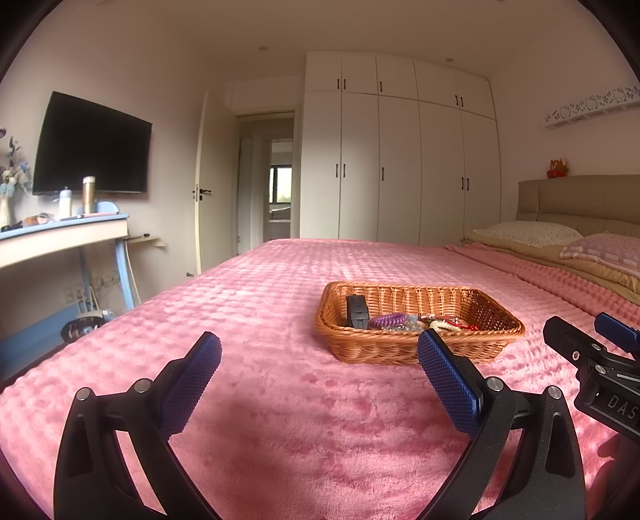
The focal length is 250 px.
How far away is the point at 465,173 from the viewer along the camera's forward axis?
200.7 cm

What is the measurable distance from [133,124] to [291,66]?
76.78 inches

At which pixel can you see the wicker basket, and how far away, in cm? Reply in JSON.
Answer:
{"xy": [400, 351], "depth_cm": 27.0}

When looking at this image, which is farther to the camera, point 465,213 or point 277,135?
point 277,135

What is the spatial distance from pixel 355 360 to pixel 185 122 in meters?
2.374

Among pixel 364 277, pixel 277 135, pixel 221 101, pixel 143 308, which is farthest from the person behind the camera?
pixel 277 135

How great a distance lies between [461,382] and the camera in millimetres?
66

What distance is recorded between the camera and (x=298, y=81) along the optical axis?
2.322 metres

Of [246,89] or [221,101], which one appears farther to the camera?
[246,89]

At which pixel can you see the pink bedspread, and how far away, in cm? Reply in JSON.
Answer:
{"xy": [279, 421], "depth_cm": 18.9}

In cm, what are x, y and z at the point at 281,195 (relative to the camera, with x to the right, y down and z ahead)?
(-71.8, -131.2, 446.8)

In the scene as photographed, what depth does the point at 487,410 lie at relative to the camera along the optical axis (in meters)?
0.053

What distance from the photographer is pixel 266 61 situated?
81.03 inches

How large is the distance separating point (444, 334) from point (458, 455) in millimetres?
141

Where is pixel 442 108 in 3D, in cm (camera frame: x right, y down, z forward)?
(123.1, -157.5, 188.3)

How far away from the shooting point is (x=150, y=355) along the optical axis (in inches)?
10.06

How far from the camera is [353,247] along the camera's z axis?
1241mm

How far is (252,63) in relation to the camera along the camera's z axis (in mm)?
2070

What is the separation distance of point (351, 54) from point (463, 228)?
213.4cm
